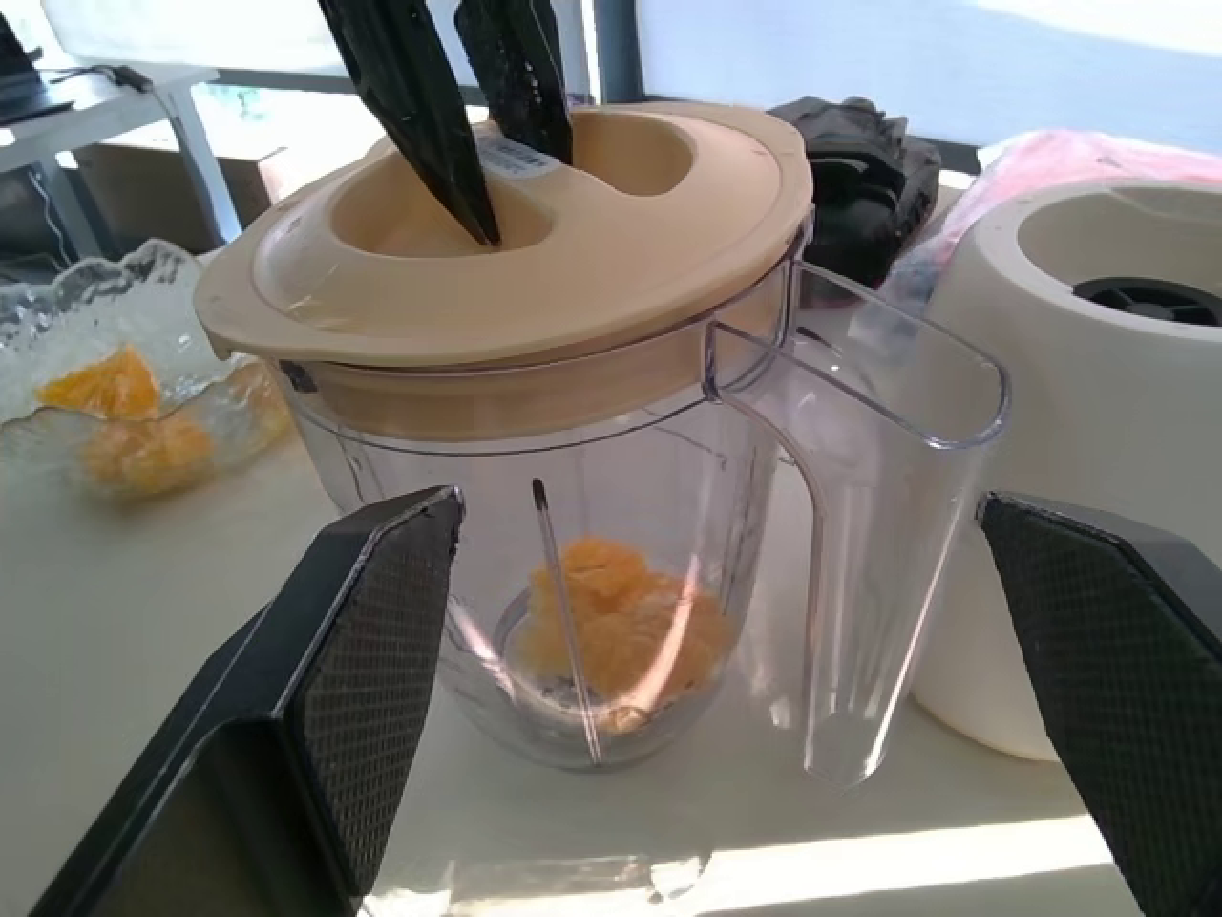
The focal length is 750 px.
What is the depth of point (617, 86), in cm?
102.3
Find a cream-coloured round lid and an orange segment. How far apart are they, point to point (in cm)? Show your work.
Cream-coloured round lid: pixel (680, 199), depth: about 14.4 cm
Orange segment: pixel (117, 390), depth: about 42.1 cm
Gap in the image plane: about 29.0 cm
Depth gap = 42.1 - 14.4 = 27.7 cm
Total distance = sqrt(gap in the image plane^2 + depth gap^2) = sqrt(29.0^2 + 27.7^2) = 40.1 cm
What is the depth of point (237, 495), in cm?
38.5
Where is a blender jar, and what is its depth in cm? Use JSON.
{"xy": [608, 373], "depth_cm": 12.3}
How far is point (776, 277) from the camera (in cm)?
13.6
